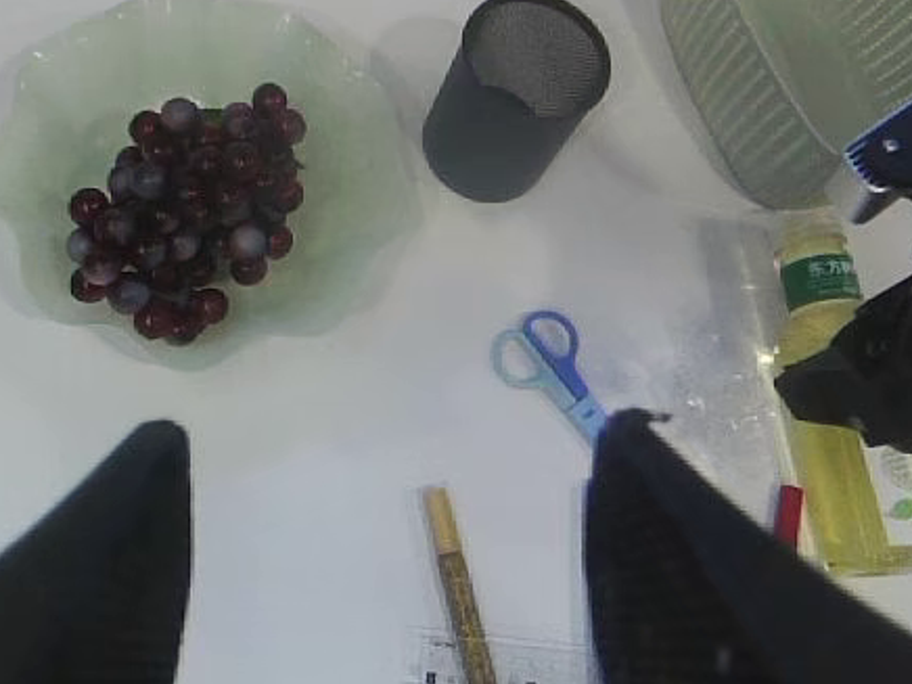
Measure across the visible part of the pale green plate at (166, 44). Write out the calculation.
Real span ≈ 21.2 cm
Opposite edges: (16, 236), (391, 111)
Apparent span = √((391 - 16)² + (236 - 111)²) = 395 px
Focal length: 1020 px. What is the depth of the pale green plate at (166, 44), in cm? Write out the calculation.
Depth = focal length · real span / apparent span = 1020 · 21.2 / 395 = 54.7 cm
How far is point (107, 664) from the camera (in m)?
0.088
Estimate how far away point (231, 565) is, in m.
0.513
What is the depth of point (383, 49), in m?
0.663
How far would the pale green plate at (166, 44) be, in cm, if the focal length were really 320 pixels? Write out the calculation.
Depth = focal length · real span / apparent span = 320 · 21.2 / 395 = 17.2 cm
